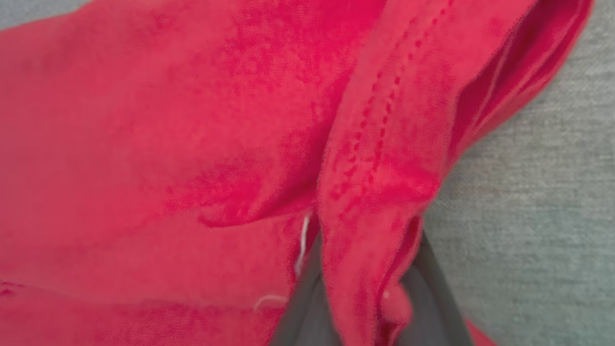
more distant of the spot at pixel [224, 163] / the spot at pixel [576, 63] - The spot at pixel [224, 163].
measured depth of the spot at pixel [202, 18] - 4 inches.
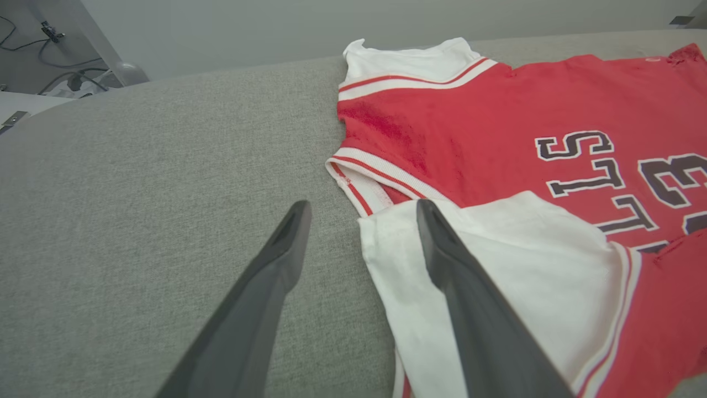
more distant of the spot at pixel [401, 160] / the spot at pixel [241, 76] - The spot at pixel [241, 76].
measured depth of the spot at pixel [252, 129] - 8 inches.
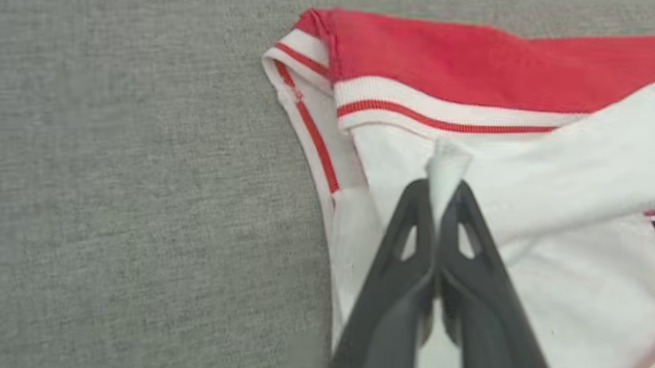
more distant of the spot at pixel [262, 310] / the spot at pixel [382, 4] - The spot at pixel [382, 4].
measured depth of the spot at pixel [1, 295] - 6 inches.
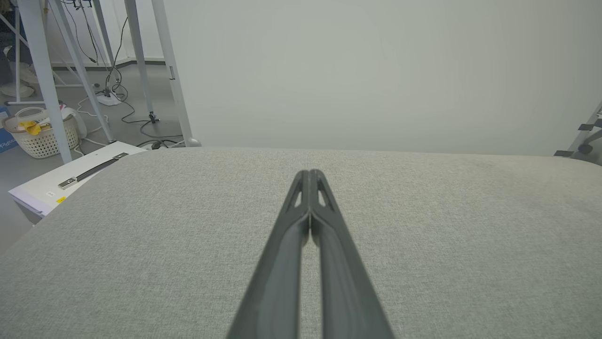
measured depth of the spot at pixel [66, 188] - 22 inches.
